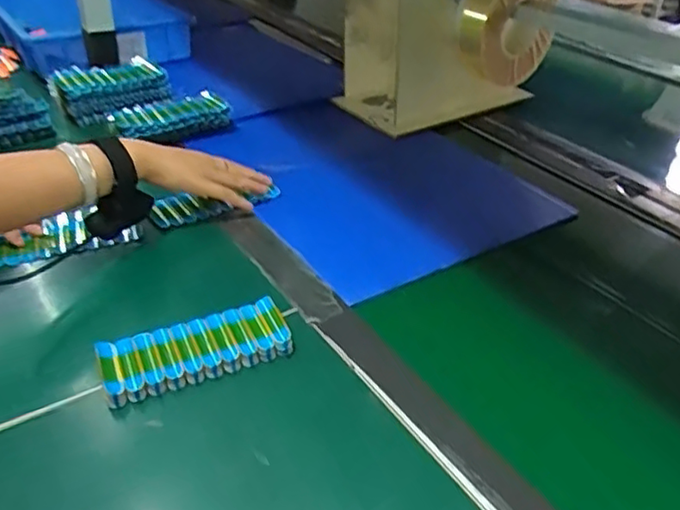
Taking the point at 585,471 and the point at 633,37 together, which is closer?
the point at 585,471

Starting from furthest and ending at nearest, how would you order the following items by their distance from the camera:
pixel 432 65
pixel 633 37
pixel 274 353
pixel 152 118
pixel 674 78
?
pixel 633 37, pixel 674 78, pixel 432 65, pixel 152 118, pixel 274 353

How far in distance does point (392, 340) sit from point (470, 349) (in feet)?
0.273

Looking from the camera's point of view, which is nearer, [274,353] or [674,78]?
[274,353]

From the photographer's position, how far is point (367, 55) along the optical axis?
3.400ft

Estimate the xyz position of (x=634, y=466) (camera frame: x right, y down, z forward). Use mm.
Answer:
(314, 225, 677)

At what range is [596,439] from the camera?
0.671 m

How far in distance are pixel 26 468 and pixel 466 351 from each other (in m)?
0.388

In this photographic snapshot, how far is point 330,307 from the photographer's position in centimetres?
61.4

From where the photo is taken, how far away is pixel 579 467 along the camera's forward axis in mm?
674

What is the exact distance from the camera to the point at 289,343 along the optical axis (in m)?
0.566

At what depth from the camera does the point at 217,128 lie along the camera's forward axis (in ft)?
3.017

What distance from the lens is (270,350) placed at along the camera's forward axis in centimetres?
55.8

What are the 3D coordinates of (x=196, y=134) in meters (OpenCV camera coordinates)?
(-0.196, -0.165, 0.893)

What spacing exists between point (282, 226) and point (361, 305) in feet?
0.679

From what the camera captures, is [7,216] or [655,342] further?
[655,342]

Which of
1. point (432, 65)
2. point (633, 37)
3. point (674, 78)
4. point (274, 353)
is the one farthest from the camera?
point (633, 37)

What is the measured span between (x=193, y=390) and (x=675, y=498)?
1.704ft

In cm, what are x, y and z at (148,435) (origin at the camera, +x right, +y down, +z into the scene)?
(-14.6, 13.8, 50.3)

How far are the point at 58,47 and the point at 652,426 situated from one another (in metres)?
0.986

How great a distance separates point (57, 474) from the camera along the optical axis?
0.478 meters

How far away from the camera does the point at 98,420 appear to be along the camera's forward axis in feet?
1.674

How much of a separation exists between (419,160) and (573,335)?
366 mm
